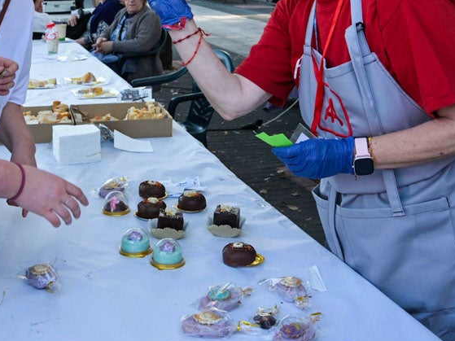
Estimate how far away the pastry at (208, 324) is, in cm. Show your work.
Endpoints: (181, 324), (236, 324)
Physical size ≈ 11.9 cm
Size in the image = 236 − 181 = 55 px
Focal length ≈ 690 px
Depth = focal length × physical size / size in the image = 690 × 11.9 / 55 = 149.3 cm
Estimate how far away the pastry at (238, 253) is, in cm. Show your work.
Endpoints: (221, 254), (258, 254)
Physical size ≈ 9.6 cm
Size in the image = 258 − 221 = 37 px
Depth = focal length × physical size / size in the image = 690 × 9.6 / 37 = 179.0 cm
